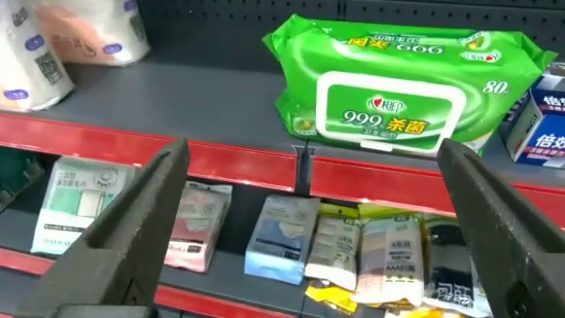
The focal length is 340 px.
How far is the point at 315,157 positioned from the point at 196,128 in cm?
13.4

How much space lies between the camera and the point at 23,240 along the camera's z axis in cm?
74.5

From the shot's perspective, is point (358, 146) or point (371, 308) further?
point (371, 308)

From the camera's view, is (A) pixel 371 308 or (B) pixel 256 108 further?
(A) pixel 371 308

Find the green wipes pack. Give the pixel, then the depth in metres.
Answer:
(400, 80), 0.263 metres

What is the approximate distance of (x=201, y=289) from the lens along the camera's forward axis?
648 mm

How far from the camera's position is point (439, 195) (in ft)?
1.018

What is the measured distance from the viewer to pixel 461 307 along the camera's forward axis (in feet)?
1.717

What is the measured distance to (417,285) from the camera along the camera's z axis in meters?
0.564

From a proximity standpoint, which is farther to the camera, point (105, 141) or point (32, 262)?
point (32, 262)

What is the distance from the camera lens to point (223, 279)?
662 mm

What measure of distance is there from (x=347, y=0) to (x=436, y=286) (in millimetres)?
475

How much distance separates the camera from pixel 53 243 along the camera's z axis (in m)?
0.708

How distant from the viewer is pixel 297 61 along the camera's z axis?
27.8 cm

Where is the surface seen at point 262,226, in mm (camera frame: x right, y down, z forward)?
(-42, 141, 698)

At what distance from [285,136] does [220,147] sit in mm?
68

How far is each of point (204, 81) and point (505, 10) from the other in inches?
16.65

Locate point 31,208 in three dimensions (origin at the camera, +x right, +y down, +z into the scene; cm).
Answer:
(-60.3, 11.9, 81.1)
